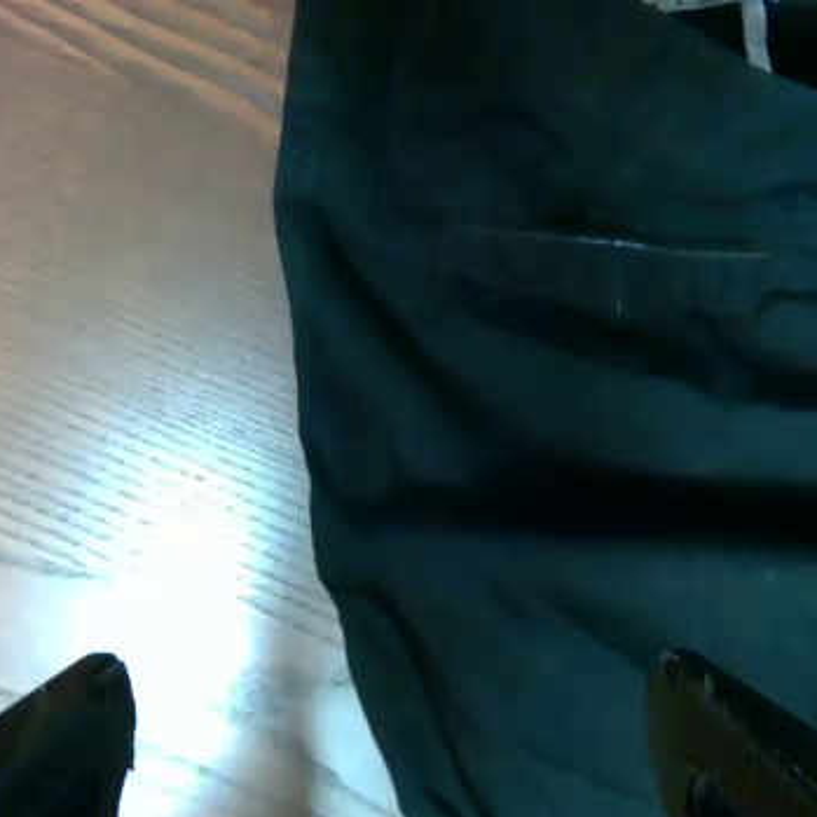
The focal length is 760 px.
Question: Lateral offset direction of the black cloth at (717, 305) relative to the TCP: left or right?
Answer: Right

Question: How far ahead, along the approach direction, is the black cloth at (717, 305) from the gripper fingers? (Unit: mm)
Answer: 213 mm

